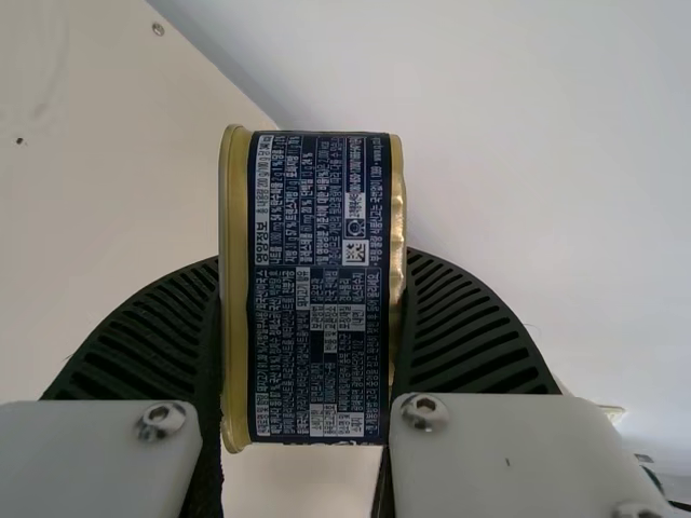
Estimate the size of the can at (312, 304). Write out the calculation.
Actual span ≈ 8.0 cm
Edge pixels: (312, 132), (312, 442)
Span in the image = 442 - 132 = 310 px
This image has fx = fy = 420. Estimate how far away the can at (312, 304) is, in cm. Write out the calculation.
Depth = focal length · actual span / span in the image = 420 · 8.0 / 310 = 10.8 cm
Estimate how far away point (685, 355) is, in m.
0.934
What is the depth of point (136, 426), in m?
0.064
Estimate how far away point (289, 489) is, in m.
0.590
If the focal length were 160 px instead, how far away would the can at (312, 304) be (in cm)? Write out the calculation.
Depth = focal length · actual span / span in the image = 160 · 8.0 / 310 = 4.1 cm
